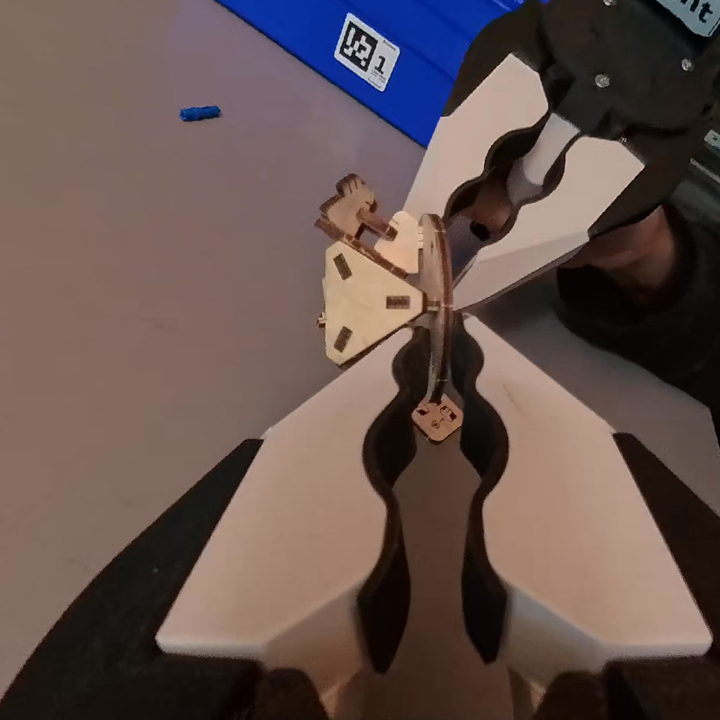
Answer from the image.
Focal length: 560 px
(1) Between the spot at pixel (552, 421) and the spot at pixel (9, 662), which is at greater depth? Format: JSON
Solution: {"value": "spot at pixel (9, 662)"}
(2) I need to know which is nearer the camera, the spot at pixel (555, 509) or the spot at pixel (7, 476). Format: JSON
Solution: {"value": "spot at pixel (555, 509)"}
(3) Camera-to-spot at pixel (550, 129) range? Give it in cm. Format: JSON
Solution: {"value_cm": 22.3}
(4) how far away is the spot at pixel (579, 135) from the camera in this shot
Give it in cm. Format: JSON
Solution: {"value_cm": 21.7}
(5) Give the depth of the spot at pixel (686, 214) relative to the camera. Give it in cm. Format: JSON
Solution: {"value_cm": 315.4}
